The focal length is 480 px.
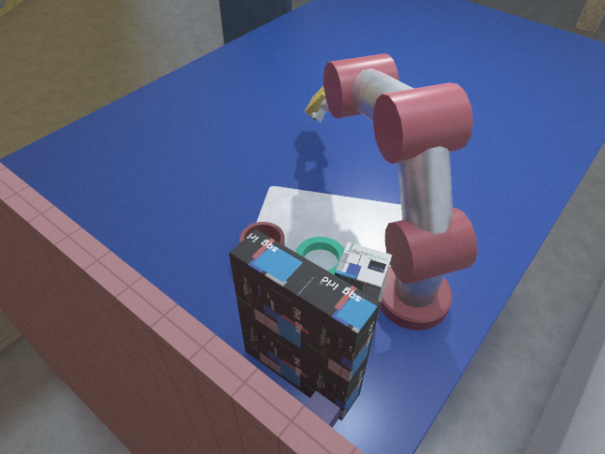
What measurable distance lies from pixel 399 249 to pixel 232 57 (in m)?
1.062

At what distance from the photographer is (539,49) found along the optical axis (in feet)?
5.431

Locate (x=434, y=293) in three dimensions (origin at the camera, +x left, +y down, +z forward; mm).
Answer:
(-242, 122, 876)

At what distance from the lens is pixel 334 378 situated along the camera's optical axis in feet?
2.310

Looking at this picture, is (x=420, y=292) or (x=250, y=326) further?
(x=420, y=292)

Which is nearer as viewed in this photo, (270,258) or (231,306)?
(270,258)

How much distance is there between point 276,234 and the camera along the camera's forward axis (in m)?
1.025

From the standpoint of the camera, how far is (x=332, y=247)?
101.6 cm

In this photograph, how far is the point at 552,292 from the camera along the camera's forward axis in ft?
6.236

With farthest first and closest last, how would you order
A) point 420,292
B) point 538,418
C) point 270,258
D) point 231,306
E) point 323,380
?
1. point 538,418
2. point 231,306
3. point 420,292
4. point 323,380
5. point 270,258

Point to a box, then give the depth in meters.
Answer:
(303, 320), 0.650 meters

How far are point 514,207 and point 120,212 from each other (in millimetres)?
922

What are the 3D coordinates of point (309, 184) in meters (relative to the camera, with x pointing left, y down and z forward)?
(-0.016, -0.103, 1.175)

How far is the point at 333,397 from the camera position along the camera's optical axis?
29.51 inches

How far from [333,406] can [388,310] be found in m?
0.221

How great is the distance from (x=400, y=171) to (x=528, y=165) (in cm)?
63.0

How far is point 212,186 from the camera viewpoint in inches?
45.95

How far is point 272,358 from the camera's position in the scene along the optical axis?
0.810 meters
